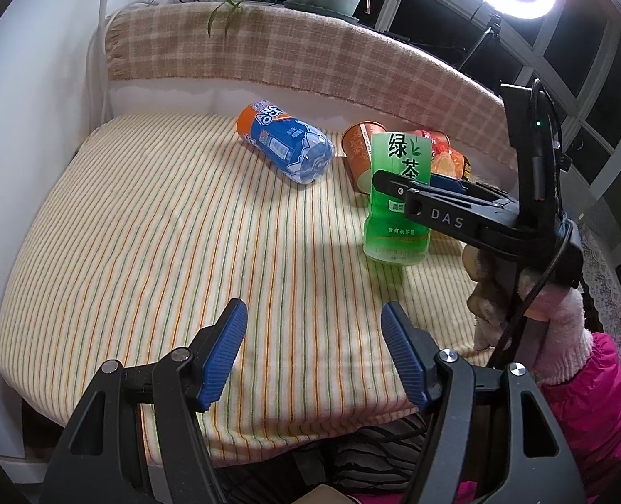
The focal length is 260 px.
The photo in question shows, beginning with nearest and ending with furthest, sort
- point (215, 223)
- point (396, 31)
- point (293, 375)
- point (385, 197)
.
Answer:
point (293, 375) → point (385, 197) → point (215, 223) → point (396, 31)

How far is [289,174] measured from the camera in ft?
0.95

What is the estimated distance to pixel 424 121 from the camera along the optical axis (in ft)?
1.32

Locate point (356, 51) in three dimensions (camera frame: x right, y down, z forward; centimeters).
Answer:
(7.1, -31.0, 30.3)

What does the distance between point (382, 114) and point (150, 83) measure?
0.42 meters

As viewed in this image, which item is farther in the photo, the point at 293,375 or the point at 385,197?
the point at 385,197

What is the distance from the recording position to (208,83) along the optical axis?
1.103 ft

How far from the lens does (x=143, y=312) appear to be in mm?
174

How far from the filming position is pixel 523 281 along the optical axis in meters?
0.11

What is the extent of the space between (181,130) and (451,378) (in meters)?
0.44

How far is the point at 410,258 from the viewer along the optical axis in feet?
0.70

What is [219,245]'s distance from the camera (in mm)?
232

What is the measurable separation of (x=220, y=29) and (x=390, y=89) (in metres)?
0.29

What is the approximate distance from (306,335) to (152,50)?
1.584ft

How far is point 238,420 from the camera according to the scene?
0.14 m

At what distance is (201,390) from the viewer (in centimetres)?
6.7

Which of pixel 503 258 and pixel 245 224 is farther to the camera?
pixel 245 224

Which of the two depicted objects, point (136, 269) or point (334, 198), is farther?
point (334, 198)

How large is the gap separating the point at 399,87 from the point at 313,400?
45.3 centimetres

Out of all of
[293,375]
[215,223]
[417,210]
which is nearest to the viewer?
[417,210]

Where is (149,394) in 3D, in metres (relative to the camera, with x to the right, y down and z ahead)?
(-0.054, 0.048, 0.064)

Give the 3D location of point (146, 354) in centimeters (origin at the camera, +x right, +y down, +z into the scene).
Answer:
(-12.5, 8.0, 15.5)

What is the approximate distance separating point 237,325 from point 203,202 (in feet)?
0.63
